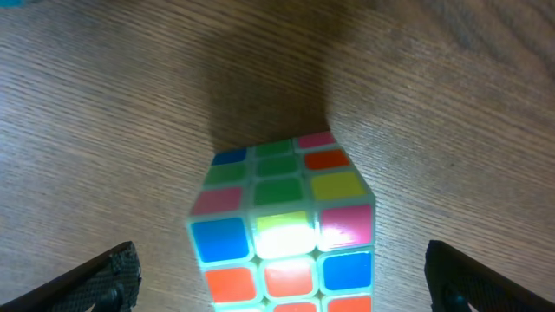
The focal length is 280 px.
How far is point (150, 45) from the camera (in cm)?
11.6
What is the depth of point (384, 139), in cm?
13.3
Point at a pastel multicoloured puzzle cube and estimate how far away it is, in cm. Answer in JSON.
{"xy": [280, 225], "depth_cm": 8.2}
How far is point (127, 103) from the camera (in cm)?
12.5
